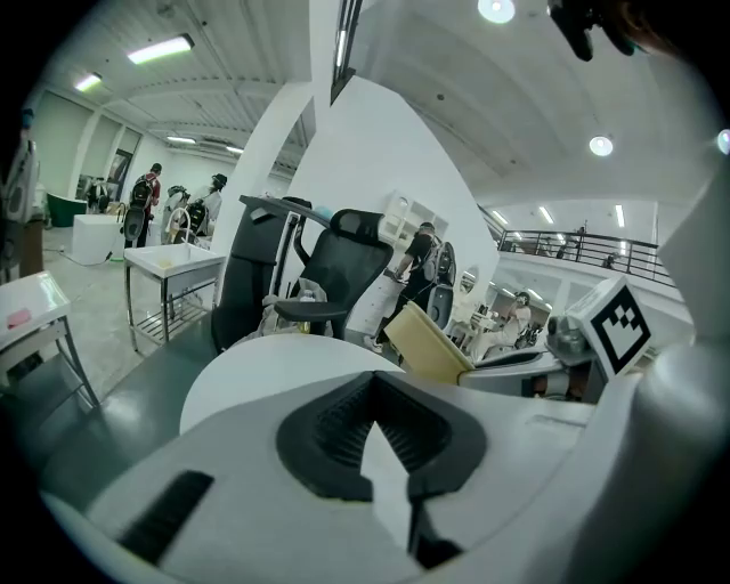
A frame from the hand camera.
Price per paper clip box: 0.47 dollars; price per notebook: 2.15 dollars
> The point at [248, 245] and the container located at [423, 345]: which of them is farther from the lens?
The point at [248, 245].
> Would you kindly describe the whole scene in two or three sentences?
This is a fisheye view of a bright indoor workspace with white walls and a high ceiling. A black office chair stands beyond a white table, and several people, some wearing backpacks, are busy in the background. A pale gripper-like device with a dark pointed part fills the foreground, and a raised area with a railing is visible on the right.
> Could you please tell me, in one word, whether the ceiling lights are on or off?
On
> What's the z-distance of the point at [511, 170] from the camera, in feet? Roughly is fine. Don't use digits.
Thirteen feet.
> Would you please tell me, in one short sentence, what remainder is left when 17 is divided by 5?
The remainder is 2.
> What's farther from the viewpoint: the point at [230, 394] or the point at [427, 204]?
The point at [427, 204].
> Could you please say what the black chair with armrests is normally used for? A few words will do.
Sitting on, usually at a desk
> Going by depth from the camera, is the point at [445, 402] the nearer one relative to the point at [342, 167]?
Yes.
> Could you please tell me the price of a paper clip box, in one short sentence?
A paper clip box costs 0.47 dollars.
